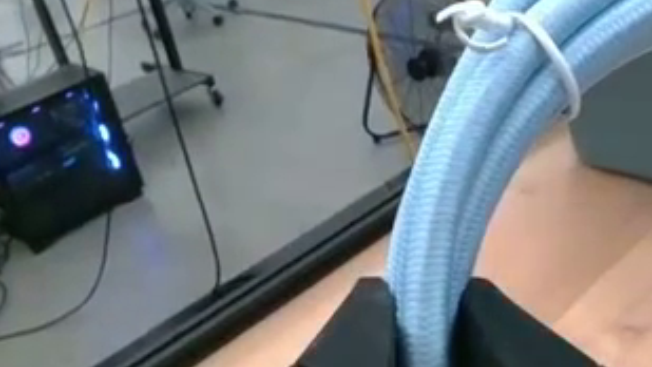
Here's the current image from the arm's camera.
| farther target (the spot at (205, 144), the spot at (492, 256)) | The spot at (205, 144) |
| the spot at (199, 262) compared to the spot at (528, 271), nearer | The spot at (528, 271) |
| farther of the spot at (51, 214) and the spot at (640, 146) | The spot at (51, 214) |
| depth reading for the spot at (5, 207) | 8.1 feet |
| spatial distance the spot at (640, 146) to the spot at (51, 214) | 7.8 feet |
